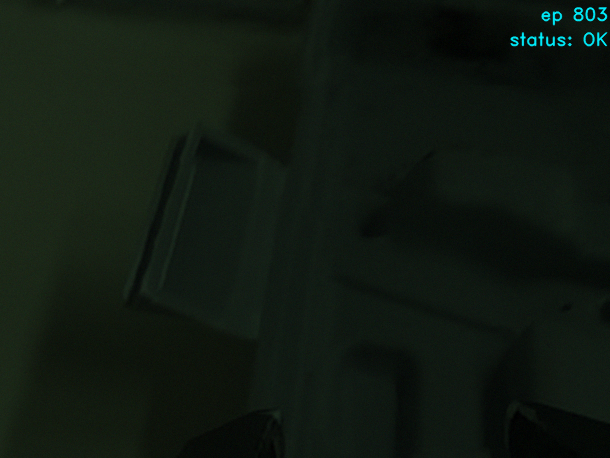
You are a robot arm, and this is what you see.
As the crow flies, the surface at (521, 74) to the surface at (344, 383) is 10.6 cm.
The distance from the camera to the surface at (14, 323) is 16.6 cm.
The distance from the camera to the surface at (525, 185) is 17.5 cm.
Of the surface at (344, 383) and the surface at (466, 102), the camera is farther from the surface at (466, 102).
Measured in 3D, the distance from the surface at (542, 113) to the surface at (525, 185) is 4.6 cm.
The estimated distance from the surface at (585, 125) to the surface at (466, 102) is 2.8 cm.
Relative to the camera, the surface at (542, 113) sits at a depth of 21.5 cm.
